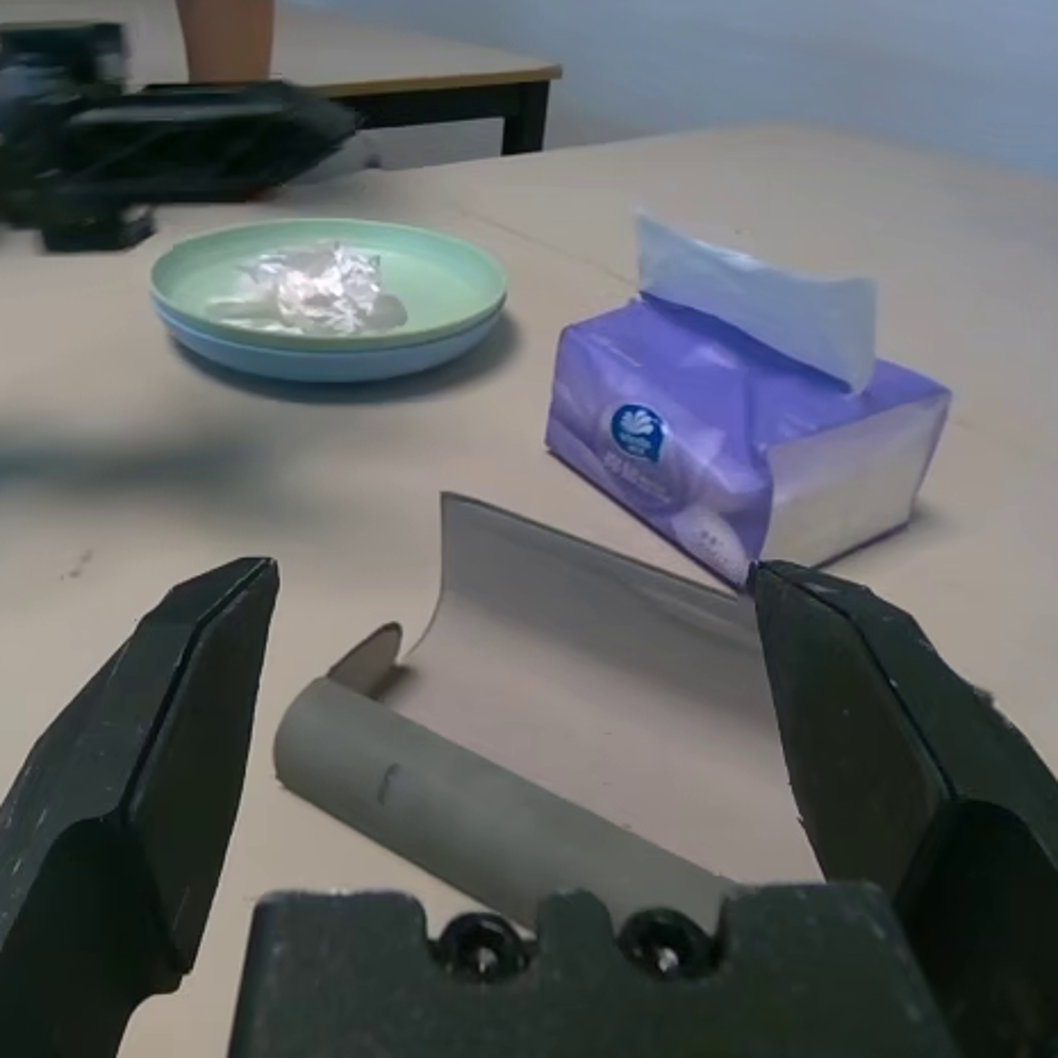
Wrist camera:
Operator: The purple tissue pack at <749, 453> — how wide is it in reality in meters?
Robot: The breadth of the purple tissue pack at <749, 453> is about 0.140 m.
